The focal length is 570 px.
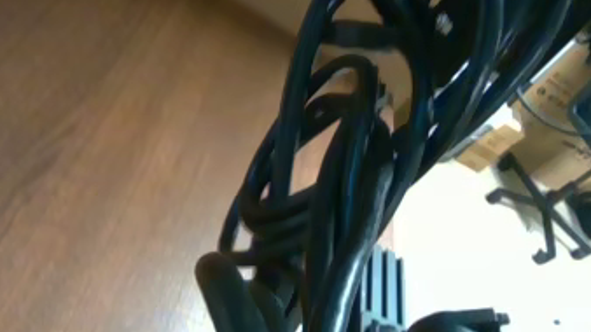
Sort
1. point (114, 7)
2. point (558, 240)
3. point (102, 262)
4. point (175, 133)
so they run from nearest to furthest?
point (102, 262)
point (175, 133)
point (114, 7)
point (558, 240)

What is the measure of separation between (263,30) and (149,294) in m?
0.48

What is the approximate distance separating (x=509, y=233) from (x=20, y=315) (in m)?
2.57

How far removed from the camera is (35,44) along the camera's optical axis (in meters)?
0.60

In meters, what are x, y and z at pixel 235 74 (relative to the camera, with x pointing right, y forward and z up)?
(-0.077, 0.741, 0.118)

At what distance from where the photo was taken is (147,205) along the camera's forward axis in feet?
1.78

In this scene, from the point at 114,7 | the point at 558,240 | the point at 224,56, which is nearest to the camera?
the point at 114,7

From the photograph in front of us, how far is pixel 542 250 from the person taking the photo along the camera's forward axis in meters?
2.68

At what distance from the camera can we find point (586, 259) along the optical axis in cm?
290.3

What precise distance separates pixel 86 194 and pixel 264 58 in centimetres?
36.3

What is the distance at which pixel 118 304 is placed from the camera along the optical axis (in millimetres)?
466

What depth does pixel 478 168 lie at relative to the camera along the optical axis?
290.8 cm

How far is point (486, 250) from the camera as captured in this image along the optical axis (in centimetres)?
247.4

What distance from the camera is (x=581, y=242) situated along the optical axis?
2.86 m

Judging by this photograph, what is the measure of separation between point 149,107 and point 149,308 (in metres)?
0.24

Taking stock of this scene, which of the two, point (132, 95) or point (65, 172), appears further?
point (132, 95)

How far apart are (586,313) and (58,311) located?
399 mm

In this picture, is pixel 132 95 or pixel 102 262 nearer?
pixel 102 262

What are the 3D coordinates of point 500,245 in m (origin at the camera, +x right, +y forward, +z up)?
(0.945, 2.557, -0.365)

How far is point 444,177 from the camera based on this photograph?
8.787ft

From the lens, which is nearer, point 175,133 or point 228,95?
point 175,133

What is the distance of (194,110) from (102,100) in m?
0.10

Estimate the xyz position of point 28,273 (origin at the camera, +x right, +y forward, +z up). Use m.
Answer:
(-0.205, 0.445, -0.083)
